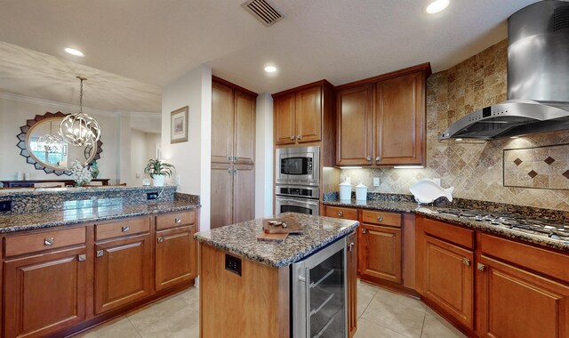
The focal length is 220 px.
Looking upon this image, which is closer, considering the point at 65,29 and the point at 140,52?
the point at 65,29

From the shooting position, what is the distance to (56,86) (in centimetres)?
387

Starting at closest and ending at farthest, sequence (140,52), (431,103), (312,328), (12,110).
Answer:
(312,328), (140,52), (431,103), (12,110)

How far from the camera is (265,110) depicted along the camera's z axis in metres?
3.38

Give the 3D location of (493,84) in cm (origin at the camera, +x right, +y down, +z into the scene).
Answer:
(193, -78, 207)

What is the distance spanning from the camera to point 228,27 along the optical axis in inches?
73.0

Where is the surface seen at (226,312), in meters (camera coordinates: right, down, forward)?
(-0.30, 0.75, 1.16)

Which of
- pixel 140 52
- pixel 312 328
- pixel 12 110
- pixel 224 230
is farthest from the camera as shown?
pixel 12 110

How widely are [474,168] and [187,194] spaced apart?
314 centimetres

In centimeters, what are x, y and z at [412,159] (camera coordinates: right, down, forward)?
(147, -11, 257)

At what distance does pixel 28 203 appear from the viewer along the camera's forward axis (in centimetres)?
191

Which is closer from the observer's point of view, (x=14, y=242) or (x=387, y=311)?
(x=14, y=242)

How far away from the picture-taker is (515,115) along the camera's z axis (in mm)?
1433

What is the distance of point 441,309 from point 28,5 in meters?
4.11

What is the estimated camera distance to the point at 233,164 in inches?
121

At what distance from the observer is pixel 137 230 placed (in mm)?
2064

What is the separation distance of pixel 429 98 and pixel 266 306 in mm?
2901

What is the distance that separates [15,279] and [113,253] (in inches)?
21.2

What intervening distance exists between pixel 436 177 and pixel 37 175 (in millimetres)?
7125

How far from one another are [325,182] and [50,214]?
274 centimetres

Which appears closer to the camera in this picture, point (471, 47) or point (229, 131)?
point (471, 47)

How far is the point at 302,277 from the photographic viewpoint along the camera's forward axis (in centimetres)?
104

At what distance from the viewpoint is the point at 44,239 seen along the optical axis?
1610 millimetres
